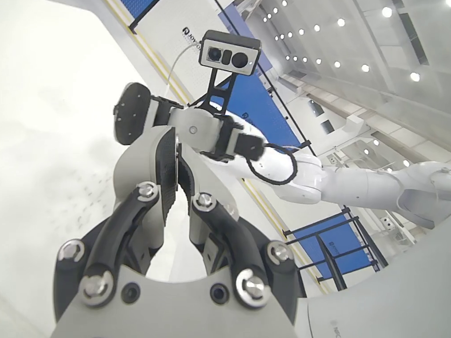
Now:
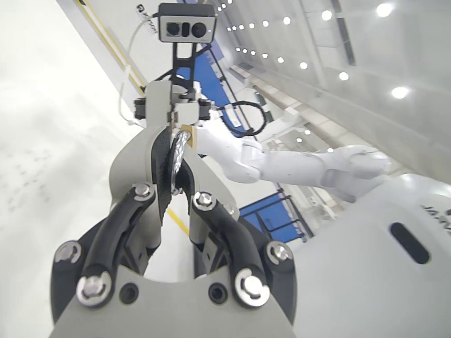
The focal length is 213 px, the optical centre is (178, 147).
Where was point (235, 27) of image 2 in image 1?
[283, 36]
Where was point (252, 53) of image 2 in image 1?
[304, 59]
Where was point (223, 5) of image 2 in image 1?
[268, 16]
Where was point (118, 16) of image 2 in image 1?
[165, 40]
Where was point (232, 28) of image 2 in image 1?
[280, 36]
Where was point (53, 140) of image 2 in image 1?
[112, 164]
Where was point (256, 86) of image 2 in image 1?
[311, 94]
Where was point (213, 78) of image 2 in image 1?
[262, 90]
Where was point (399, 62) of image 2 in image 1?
out of view
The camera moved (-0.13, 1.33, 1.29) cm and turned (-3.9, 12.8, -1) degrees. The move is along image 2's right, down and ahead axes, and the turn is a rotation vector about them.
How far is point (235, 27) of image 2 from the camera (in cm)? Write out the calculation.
In image 1: (283, 36)
Lens distortion: small
Without the rotation = (283, 36) rotated by (3.9, -12.8, 1) degrees = (233, 28)
Parallax in x = 233 − 235 = -2 px, too small to triangulate
Depth by eye ≈ 843.0 cm
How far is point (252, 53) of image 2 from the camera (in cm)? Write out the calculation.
In image 1: (304, 59)
Lens distortion: small
Without the rotation = (304, 59) rotated by (3.9, -12.8, 1) degrees = (250, 53)
Parallax in x = 250 − 252 = -2 px, too small to triangulate
Depth by eye ≈ 873.2 cm
